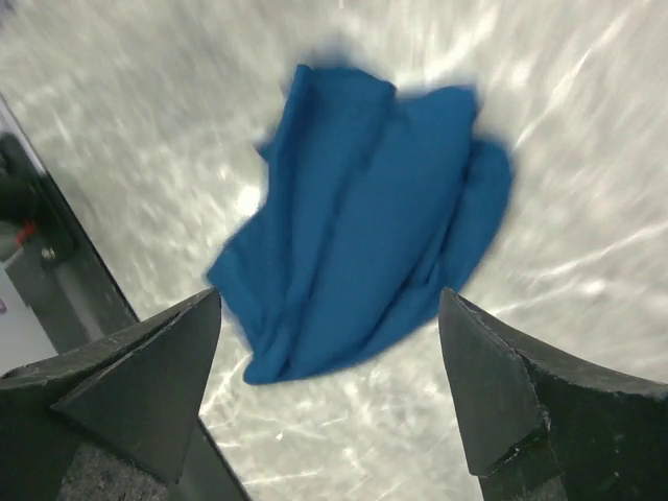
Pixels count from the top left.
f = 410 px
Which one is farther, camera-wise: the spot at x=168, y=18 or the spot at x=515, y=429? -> The spot at x=168, y=18.
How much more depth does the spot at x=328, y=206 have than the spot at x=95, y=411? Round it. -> Approx. 34 centimetres.
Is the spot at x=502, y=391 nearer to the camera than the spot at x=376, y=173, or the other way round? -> The spot at x=502, y=391.
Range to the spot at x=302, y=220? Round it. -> Approx. 43 centimetres.
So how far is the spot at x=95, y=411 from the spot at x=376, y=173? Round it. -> Approx. 37 centimetres.
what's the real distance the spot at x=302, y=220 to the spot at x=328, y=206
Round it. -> Approx. 3 centimetres.
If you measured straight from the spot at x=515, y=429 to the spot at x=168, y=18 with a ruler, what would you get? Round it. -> Approx. 59 centimetres.
